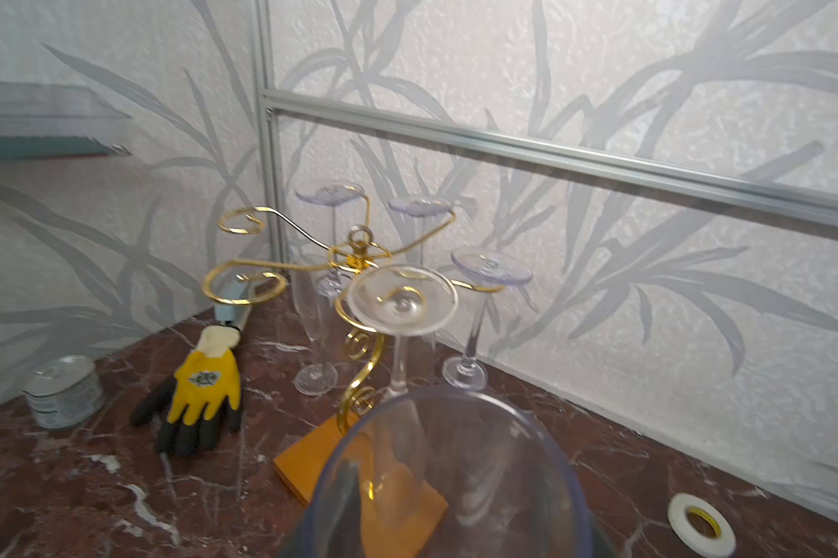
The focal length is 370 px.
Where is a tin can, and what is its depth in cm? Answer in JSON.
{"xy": [64, 391], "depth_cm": 50.2}
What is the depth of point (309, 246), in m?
0.92
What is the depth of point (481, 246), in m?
0.70
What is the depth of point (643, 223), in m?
0.56
